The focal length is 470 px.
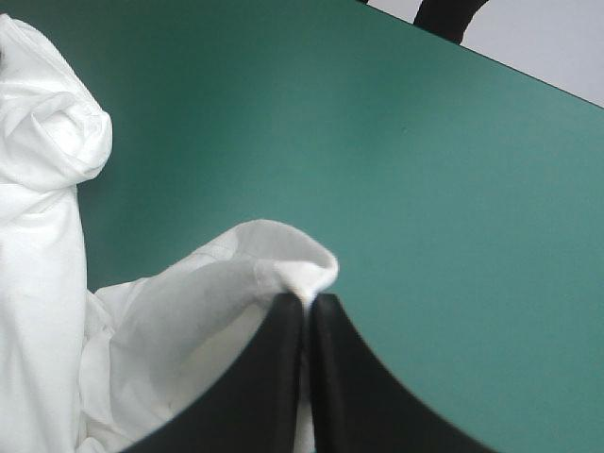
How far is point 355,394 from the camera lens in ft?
0.244

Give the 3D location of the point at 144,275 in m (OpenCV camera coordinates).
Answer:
(-0.128, 0.058, 0.384)

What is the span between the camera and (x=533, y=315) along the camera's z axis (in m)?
0.423

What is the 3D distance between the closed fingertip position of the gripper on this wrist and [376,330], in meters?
0.291

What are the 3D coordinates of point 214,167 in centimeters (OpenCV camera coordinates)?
(-8.0, -3.4, 43.4)

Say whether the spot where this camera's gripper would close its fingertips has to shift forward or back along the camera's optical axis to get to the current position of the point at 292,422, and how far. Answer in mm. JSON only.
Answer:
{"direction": "back", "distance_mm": 54}

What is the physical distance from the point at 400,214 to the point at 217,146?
18.6 cm

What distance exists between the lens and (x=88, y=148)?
0.418 meters

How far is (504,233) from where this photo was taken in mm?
453

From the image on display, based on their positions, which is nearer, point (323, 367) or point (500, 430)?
point (323, 367)

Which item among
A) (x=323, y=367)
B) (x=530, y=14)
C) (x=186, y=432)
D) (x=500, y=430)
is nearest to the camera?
(x=186, y=432)

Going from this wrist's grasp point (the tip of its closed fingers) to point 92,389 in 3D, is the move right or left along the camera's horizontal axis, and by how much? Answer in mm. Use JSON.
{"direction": "left", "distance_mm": 145}

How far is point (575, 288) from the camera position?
44.1 centimetres

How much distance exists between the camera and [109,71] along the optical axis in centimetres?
45.7

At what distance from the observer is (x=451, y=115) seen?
501mm

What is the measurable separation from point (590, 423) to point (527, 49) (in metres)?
1.470

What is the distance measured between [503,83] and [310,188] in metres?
0.266

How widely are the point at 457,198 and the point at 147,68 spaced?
0.332 meters

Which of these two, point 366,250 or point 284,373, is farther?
point 366,250

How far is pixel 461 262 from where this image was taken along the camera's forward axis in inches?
17.06

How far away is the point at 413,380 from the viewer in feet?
1.262

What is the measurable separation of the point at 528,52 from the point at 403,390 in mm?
1754

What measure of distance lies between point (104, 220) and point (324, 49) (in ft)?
0.946

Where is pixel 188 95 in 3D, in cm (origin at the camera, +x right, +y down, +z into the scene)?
(-11.1, -10.7, 46.1)

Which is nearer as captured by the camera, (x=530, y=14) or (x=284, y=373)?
(x=284, y=373)

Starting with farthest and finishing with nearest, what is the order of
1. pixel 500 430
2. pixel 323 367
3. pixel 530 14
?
pixel 530 14
pixel 500 430
pixel 323 367

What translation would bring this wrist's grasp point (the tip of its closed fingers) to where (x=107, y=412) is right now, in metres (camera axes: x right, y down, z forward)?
(-0.131, 0.108, 0.194)
